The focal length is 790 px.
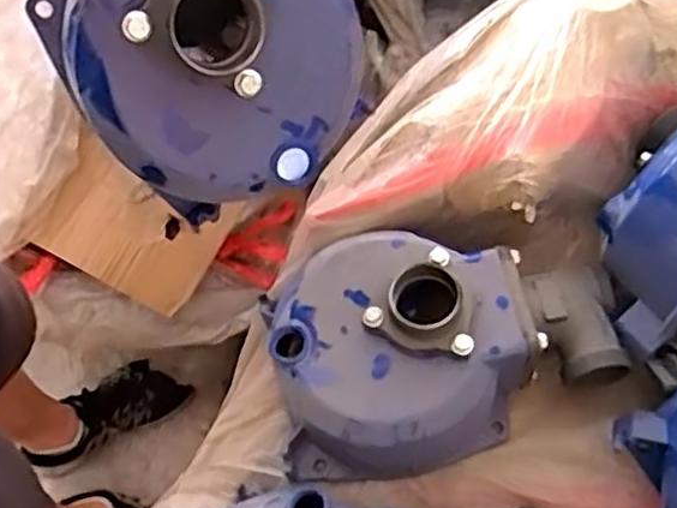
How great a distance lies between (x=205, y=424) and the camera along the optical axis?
1.312 metres

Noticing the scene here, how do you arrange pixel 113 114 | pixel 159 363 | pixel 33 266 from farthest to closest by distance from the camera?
pixel 159 363 → pixel 33 266 → pixel 113 114

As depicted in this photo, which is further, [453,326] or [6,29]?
[6,29]

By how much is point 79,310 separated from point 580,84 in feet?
2.455

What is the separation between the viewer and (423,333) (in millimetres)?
611

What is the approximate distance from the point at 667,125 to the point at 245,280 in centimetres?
64.8

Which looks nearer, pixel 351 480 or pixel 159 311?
pixel 351 480

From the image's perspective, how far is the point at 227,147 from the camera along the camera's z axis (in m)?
0.525

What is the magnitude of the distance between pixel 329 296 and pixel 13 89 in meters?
0.673

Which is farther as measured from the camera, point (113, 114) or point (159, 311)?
point (159, 311)

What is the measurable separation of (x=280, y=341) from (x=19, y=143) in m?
0.606

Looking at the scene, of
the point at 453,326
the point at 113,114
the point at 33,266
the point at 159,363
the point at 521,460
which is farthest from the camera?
the point at 159,363

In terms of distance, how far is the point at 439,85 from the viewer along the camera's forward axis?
2.384 feet

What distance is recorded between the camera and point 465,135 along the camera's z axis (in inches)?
26.64

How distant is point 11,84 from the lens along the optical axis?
1102 mm

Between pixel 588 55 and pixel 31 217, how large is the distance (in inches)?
28.67

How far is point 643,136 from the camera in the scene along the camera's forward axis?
0.698 meters

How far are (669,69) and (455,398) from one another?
0.360 m

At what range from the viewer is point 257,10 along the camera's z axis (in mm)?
470

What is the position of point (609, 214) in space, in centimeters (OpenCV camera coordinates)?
(22.1, -3.2, 63.6)

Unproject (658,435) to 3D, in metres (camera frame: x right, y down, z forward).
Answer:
(0.249, 0.141, 0.604)

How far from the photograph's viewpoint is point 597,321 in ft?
2.134

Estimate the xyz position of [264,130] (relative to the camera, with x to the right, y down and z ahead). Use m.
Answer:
(-0.049, -0.083, 0.529)
